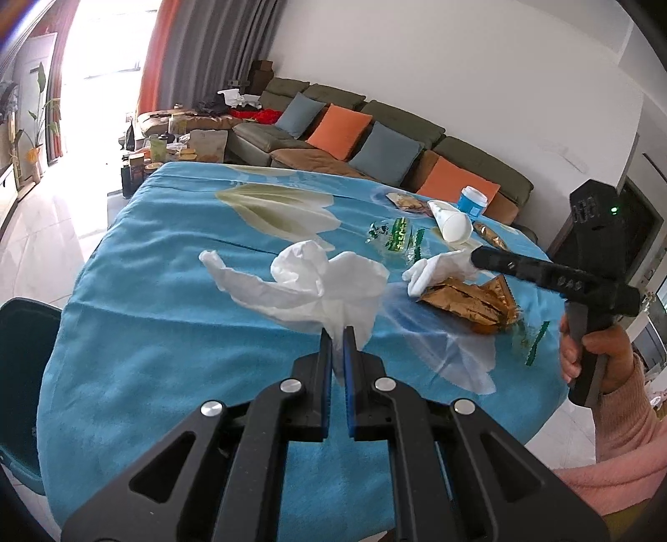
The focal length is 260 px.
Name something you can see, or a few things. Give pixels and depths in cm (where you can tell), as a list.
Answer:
- dark teal bin [21,375]
- sofa [401,117]: 162.8 cm
- crumpled white tissue [317,288]: 12.4 cm
- blue floral tablecloth [167,317]: 14.6 cm

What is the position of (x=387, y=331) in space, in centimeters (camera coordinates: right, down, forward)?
(4.2, 5.0, 20.1)

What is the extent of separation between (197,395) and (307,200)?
0.916 feet

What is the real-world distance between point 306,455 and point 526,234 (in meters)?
1.74

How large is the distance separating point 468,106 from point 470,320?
1.87 m

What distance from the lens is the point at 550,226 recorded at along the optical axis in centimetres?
127.5

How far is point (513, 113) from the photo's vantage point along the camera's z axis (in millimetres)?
1196

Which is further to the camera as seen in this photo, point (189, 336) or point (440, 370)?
point (440, 370)

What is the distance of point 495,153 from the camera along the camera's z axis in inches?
54.91

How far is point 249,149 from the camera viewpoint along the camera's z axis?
5.834 ft

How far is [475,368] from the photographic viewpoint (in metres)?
0.20

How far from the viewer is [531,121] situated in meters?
1.13

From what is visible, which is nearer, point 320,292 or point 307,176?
point 320,292

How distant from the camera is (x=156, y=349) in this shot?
0.13 m

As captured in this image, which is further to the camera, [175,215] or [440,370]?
[175,215]

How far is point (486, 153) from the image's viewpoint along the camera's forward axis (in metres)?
1.37

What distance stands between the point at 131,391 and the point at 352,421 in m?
0.13

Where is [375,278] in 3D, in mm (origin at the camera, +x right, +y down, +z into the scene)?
(22, 5, 143)
